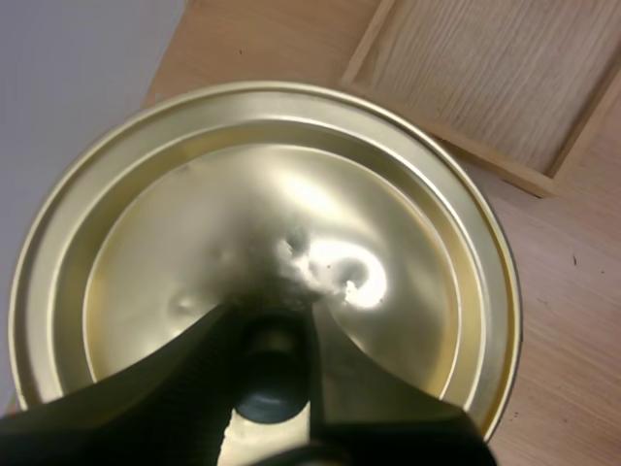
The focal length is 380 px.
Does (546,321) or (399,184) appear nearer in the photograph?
(399,184)

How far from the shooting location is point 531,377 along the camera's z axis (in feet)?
0.869

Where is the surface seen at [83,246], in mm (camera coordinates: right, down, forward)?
(-80, 5, 129)

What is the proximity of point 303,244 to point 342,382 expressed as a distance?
0.069 metres

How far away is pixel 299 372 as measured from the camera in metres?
0.112

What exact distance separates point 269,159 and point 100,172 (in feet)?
0.183

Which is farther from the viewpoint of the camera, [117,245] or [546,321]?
[546,321]

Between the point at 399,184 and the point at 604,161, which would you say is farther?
the point at 604,161

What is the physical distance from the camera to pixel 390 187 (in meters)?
0.131

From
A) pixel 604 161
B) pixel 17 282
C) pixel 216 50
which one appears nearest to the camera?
pixel 17 282

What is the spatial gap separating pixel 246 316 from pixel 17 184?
0.733ft

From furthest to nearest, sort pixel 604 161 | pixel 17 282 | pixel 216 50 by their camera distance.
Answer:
1. pixel 216 50
2. pixel 604 161
3. pixel 17 282

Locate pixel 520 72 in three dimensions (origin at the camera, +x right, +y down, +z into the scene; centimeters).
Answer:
(13.7, -10.8, 25.2)

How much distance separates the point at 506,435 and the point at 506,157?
7.75 inches

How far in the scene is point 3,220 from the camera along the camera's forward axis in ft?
0.827

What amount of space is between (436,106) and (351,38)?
0.081 metres

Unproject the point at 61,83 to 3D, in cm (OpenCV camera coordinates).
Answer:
(-17.3, -10.0, 25.3)

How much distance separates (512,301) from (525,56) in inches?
7.95

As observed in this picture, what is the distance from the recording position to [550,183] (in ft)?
0.781

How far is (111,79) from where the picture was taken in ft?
0.879

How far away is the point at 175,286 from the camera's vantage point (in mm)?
135

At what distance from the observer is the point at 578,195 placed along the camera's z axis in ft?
0.845

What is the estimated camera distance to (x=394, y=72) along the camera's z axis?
26.6 cm
